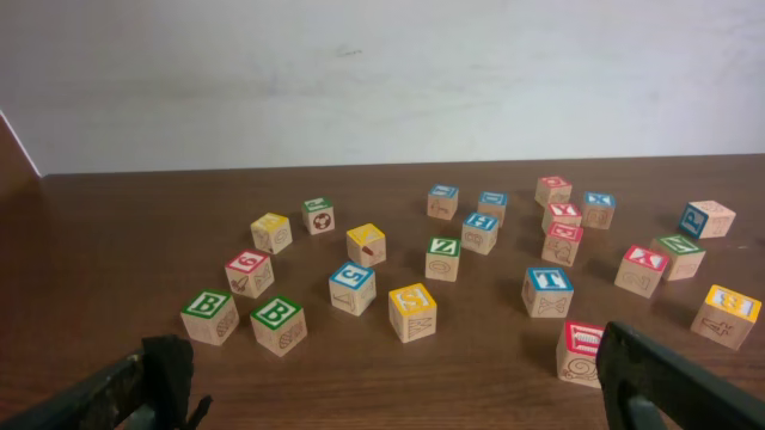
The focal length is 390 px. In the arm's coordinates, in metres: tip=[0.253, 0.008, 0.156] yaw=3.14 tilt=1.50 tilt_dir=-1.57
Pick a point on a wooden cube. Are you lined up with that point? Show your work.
Wooden cube: at (726, 317)
Going straight down, the gripper lands: below the picture
Offset right in the picture ~ 0.255 m
Offset up in the picture ~ 0.148 m
Picture right, in the arm's axes = (cos(yaw), sin(yaw)) = (cos(3.14), sin(3.14)) = (-1.000, 0.002)
Picture up, in the arm's axes = (-sin(yaw), cos(yaw)) = (-0.002, -1.000)
Move = offset right * picture right + offset up * picture up = 0.255 * (-1.000, 0.002) + 0.148 * (-0.002, -1.000) = (-0.255, -0.147) m
New position = tip + move = (0.253, 0.008) + (-0.255, -0.147) = (-0.002, -0.139) m
Length of the move = sqrt((-0.255)**2 + (-0.147)**2) = 0.294 m
Lined up (within 0.02 m)? 0.294 >= 0.02, so no
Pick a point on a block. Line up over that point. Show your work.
Block: at (412, 308)
Going straight down, the gripper lands: below the picture
Offset right in the picture ~ 0.020 m
Offset up in the picture ~ 0.160 m
Picture right, in the arm's axes = (cos(yaw), sin(yaw)) = (cos(3.14), sin(3.14)) = (-1.000, 0.002)
Picture up, in the arm's axes = (-sin(yaw), cos(yaw)) = (-0.002, -1.000)
Move = offset right * picture right + offset up * picture up = 0.020 * (-1.000, 0.002) + 0.160 * (-0.002, -1.000) = (-0.020, -0.160) m
New position = tip + move = (0.253, 0.008) + (-0.020, -0.160) = (0.233, -0.152) m
Length of the move = sqrt((-0.020)**2 + (-0.160)**2) = 0.161 m
Already lined up (within 0.02 m)? 0.161 >= 0.02, so no
